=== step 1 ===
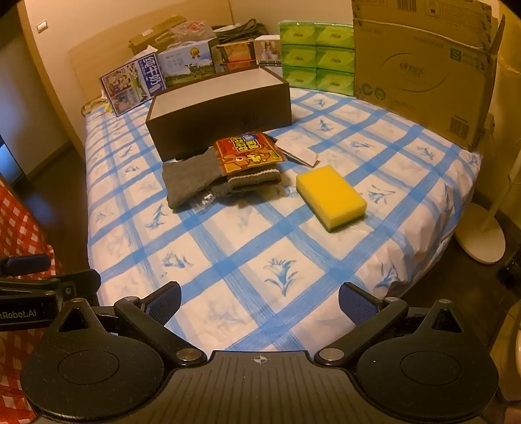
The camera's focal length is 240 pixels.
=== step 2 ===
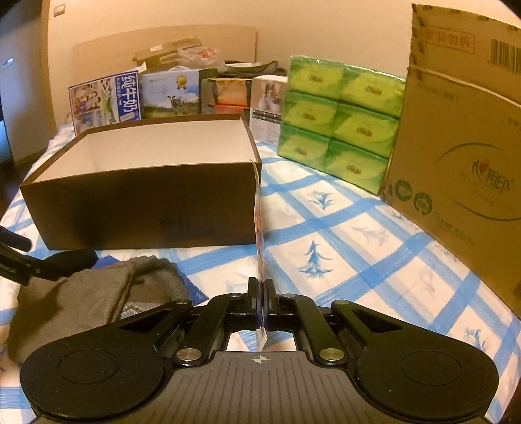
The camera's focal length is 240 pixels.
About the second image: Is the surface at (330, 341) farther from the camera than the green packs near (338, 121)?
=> No
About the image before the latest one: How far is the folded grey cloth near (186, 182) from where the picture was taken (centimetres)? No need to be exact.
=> 43 centimeters
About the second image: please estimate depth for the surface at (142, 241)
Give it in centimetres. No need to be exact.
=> 29 centimeters
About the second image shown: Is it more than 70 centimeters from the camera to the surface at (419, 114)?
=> No
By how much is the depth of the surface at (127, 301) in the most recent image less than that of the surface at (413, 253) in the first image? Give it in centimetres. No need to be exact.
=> 13 centimeters
